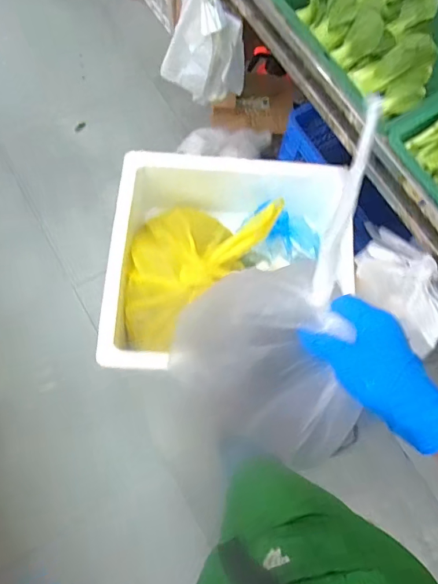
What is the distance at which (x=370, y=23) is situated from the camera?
28.42 inches

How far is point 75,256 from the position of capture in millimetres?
1292

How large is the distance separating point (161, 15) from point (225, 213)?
3.494ft

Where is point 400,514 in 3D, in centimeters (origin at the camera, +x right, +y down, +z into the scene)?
(49.1, 60.1, 115.6)

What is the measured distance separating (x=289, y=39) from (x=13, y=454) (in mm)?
1198

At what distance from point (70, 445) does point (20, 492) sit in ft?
0.53

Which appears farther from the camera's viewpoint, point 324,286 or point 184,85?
point 184,85

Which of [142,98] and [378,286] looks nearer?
[378,286]

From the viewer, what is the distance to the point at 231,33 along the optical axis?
1.00 meters

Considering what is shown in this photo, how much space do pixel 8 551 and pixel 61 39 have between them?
175.2cm

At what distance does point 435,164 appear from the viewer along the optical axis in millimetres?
670

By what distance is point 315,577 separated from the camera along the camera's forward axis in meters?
0.39

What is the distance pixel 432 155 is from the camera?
67.4 cm

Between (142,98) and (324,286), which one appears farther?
(142,98)

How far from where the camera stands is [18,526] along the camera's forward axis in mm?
1094

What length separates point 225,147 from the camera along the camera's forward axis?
48.33 inches

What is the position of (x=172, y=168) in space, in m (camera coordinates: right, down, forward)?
(-0.101, -0.270, 0.930)

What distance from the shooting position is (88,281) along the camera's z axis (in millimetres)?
1297

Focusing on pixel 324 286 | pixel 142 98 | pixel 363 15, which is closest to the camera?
pixel 324 286

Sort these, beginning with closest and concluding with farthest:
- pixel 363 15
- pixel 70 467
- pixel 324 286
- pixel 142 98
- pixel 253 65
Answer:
1. pixel 324 286
2. pixel 363 15
3. pixel 70 467
4. pixel 253 65
5. pixel 142 98

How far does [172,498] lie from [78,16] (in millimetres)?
1795

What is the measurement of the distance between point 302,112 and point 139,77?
0.82m

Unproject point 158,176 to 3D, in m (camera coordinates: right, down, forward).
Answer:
(-0.131, -0.251, 0.929)
